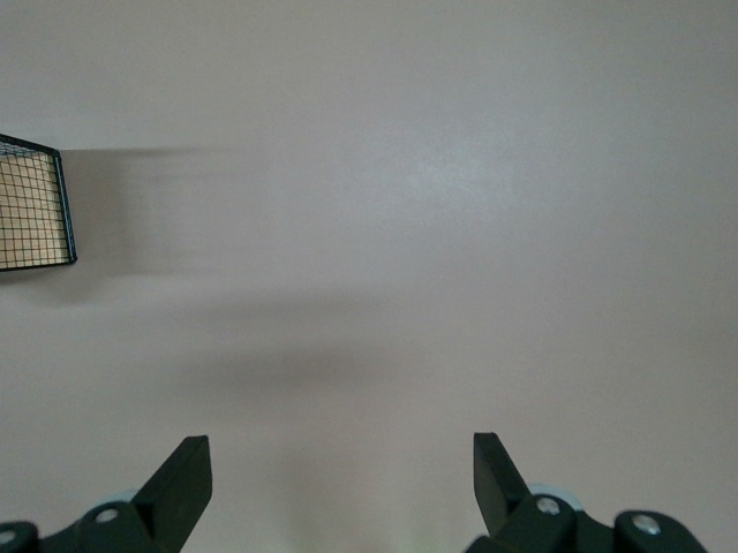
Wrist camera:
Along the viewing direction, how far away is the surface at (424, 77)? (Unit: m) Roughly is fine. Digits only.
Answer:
0.59
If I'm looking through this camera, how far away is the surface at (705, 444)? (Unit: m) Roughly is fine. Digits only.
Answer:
0.65
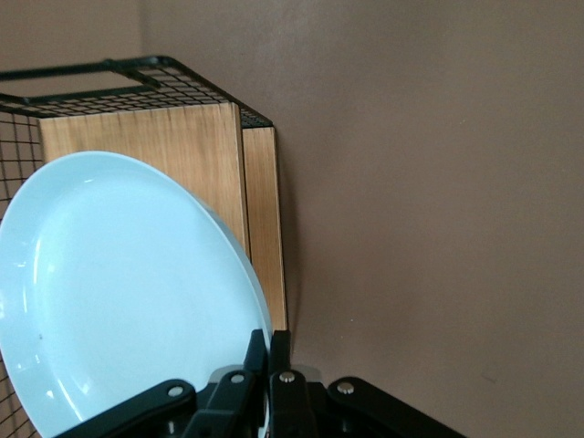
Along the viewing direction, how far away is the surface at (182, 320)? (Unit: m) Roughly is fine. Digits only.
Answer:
0.18
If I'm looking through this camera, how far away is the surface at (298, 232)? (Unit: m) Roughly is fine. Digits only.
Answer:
0.41
